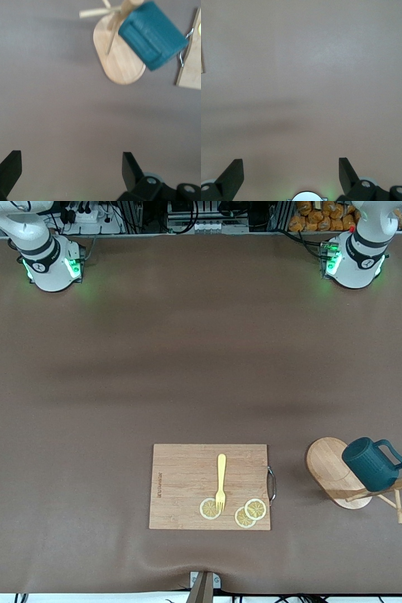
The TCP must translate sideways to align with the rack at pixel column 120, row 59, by 12.6 centimeters to the right.
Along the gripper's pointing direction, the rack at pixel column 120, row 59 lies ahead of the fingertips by 39.0 centimeters.
